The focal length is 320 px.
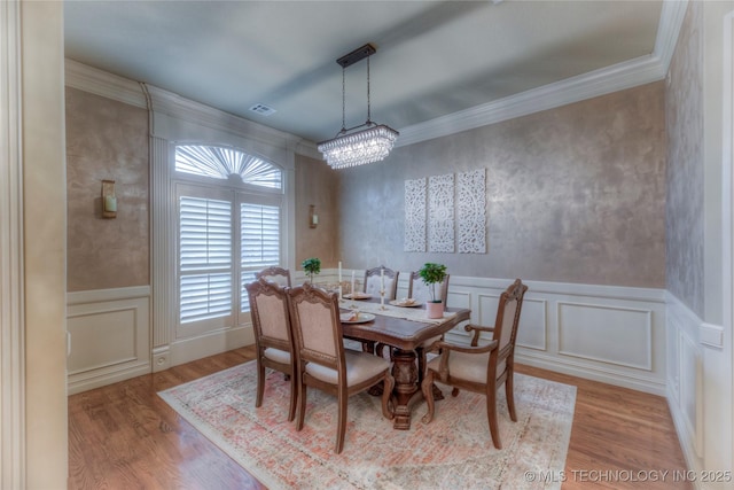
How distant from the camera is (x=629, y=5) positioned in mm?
2195

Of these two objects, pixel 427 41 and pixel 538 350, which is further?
pixel 538 350

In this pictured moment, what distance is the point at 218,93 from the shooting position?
11.3ft

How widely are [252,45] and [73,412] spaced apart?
10.9 ft

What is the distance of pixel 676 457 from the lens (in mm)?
2002

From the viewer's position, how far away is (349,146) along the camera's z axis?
3045 mm

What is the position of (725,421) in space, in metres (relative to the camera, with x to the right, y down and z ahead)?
(1.72, 0.85, 1.52)

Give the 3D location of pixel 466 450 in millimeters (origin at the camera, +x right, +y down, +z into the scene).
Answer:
(648, 1341, 2078)

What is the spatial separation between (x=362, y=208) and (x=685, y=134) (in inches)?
144

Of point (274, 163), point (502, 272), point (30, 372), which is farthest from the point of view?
point (274, 163)

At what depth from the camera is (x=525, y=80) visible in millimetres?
3205

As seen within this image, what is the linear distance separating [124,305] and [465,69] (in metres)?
4.08

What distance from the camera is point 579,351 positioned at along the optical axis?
323 centimetres

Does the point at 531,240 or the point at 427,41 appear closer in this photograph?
the point at 427,41

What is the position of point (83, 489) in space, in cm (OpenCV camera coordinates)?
(-159, 137, 178)

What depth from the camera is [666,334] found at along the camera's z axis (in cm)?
278

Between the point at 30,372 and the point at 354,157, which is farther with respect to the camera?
the point at 354,157

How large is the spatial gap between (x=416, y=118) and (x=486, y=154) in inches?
40.3

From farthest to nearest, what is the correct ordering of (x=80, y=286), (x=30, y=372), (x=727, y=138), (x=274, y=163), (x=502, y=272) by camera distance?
(x=274, y=163) → (x=502, y=272) → (x=80, y=286) → (x=727, y=138) → (x=30, y=372)

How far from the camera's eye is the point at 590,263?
10.5 ft

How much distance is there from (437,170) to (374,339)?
2694mm

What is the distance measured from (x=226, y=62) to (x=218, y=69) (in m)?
0.17

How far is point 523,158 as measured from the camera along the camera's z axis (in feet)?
11.7
